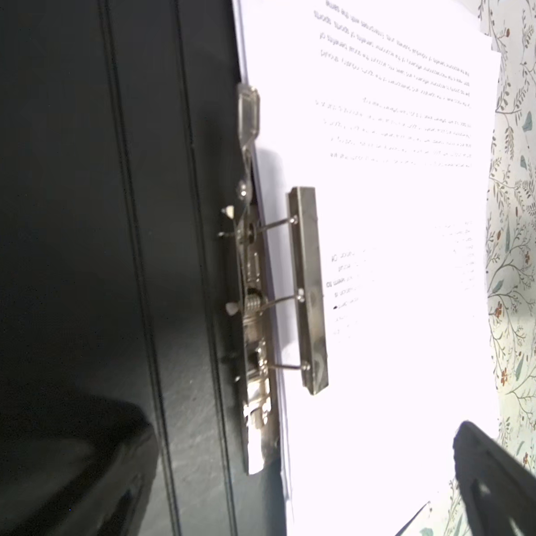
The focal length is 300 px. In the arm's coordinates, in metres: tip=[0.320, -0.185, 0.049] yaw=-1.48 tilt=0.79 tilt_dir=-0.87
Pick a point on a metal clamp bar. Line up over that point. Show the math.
Metal clamp bar: at (309, 286)
Where the gripper would land: (255, 406)
Offset right in the image ≈ 0.009 m
Offset up in the image ≈ 0.044 m
Image right, in the arm's axes = (cos(yaw), sin(yaw)) = (cos(-1.48), sin(-1.48)) = (0.091, -0.996)
Image up, in the arm's axes = (-sin(yaw), cos(yaw)) = (0.996, 0.091)
Move = offset right × image right + offset up × image up = 0.009 × (0.091, -0.996) + 0.044 × (0.996, 0.091) = (0.045, -0.005) m
Target = tip + move = (0.320, -0.185) + (0.045, -0.005) = (0.365, -0.190) m
Distance to move = √(0.045² + (-0.005)²) = 0.045 m
Lined up before moving (within 0.02 m)? 0.045 ≥ 0.02, so no
